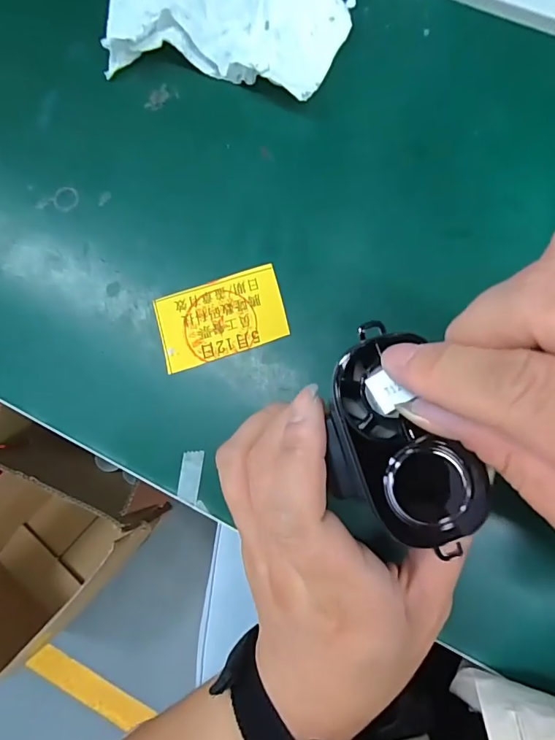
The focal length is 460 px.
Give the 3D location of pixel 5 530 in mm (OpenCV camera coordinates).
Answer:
(-554, 327, 936)

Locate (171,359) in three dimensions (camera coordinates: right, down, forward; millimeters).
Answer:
(-54, -5, 234)

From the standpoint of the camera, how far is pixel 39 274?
1.035 feet

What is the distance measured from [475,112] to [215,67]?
0.463ft

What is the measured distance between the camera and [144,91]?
253 mm

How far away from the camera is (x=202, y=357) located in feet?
0.762

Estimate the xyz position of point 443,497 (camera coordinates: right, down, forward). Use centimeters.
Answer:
(5.2, 4.0, 14.4)

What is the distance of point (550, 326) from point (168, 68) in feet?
0.820

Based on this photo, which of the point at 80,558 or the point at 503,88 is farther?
the point at 80,558

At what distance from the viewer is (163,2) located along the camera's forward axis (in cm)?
24.8

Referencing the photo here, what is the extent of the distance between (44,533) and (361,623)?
42.40 inches

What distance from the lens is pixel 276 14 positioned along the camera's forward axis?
230 mm

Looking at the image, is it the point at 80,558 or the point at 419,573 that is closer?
the point at 419,573

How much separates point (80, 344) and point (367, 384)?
0.280 metres

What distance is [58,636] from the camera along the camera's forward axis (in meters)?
0.940

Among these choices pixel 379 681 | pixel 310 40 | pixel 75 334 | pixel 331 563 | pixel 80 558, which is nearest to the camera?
pixel 331 563

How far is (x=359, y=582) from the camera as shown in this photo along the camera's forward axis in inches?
5.77

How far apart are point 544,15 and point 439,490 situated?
25.3 centimetres

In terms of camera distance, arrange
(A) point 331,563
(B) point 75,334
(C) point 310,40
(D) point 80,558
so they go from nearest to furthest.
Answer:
(A) point 331,563 → (C) point 310,40 → (B) point 75,334 → (D) point 80,558

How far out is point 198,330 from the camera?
0.235 m

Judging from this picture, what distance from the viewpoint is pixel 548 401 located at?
92 mm

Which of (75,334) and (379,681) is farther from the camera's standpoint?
(75,334)

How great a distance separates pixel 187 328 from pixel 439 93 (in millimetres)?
183
